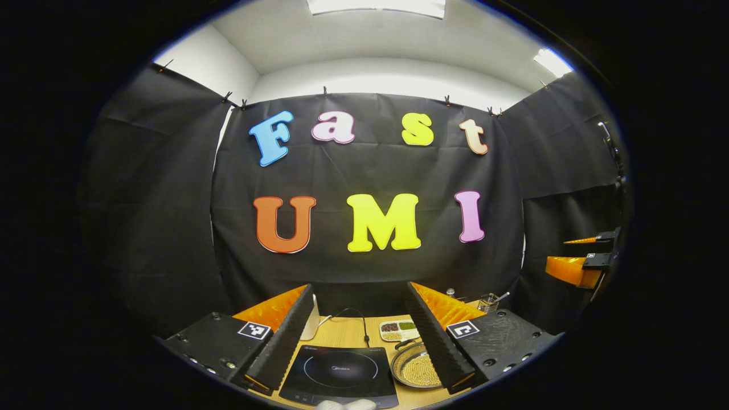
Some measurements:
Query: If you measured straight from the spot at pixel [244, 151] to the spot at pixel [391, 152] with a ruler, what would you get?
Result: 77.5 cm
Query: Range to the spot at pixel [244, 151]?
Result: 77.7 cm
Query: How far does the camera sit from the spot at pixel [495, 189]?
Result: 84.6 cm
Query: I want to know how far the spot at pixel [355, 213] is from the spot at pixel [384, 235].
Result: 16.8 cm
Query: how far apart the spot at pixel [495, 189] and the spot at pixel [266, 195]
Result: 122.3 cm
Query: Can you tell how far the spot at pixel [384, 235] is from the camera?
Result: 80.2 cm
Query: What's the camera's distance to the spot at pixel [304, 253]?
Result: 76.2 cm
